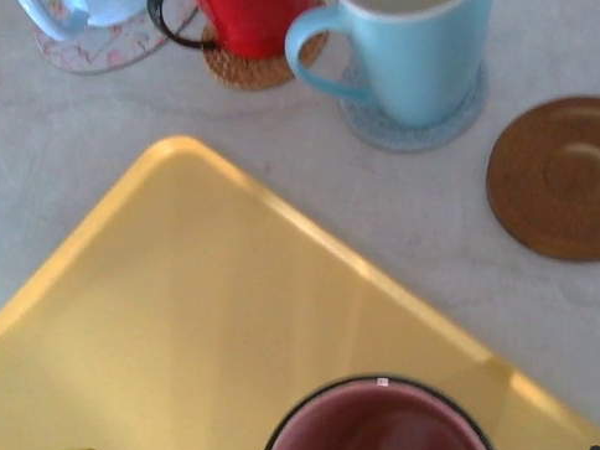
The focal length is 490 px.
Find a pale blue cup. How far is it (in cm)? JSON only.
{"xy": [418, 40], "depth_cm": 24.0}
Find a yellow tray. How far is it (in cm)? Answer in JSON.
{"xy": [197, 305], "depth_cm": 32.7}
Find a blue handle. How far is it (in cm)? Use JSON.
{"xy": [319, 20], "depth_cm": 25.3}
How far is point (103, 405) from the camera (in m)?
0.320
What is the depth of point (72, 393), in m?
0.328
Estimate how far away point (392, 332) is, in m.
0.293
